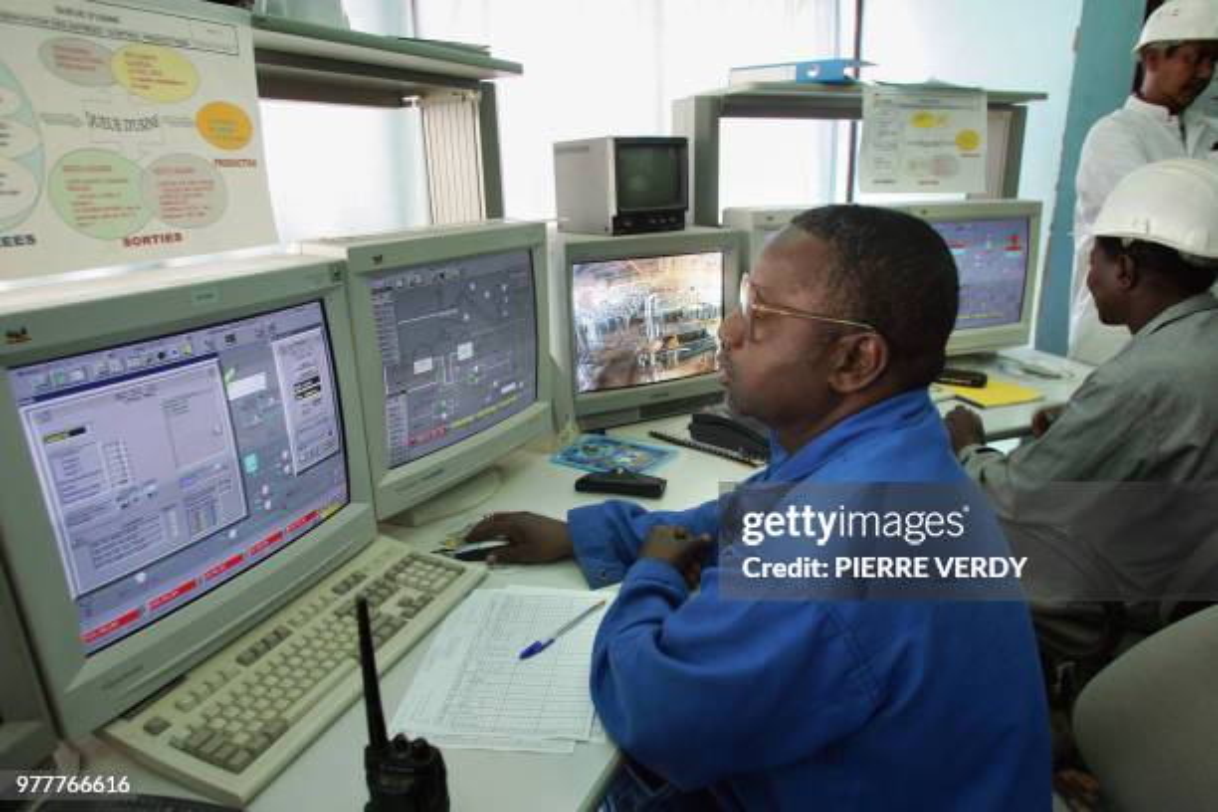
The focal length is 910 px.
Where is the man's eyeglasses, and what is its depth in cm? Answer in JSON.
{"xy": [783, 311], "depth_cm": 89.8}
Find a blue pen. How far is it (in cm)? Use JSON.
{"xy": [558, 631], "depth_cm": 96.3}
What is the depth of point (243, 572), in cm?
91.5
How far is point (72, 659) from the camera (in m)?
0.762
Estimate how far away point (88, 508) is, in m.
0.769
